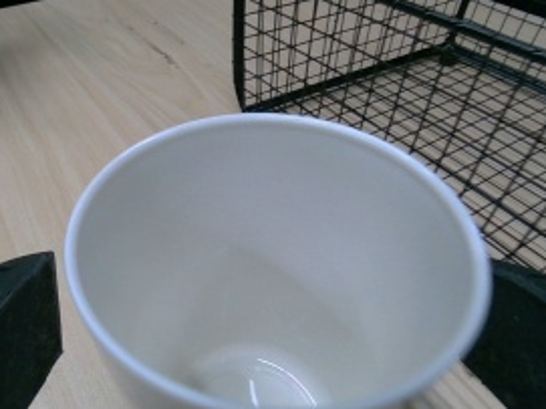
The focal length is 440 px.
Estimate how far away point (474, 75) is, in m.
0.319
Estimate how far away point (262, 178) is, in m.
0.113
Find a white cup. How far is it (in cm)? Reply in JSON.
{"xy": [277, 299], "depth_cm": 14.2}
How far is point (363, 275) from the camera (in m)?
0.113
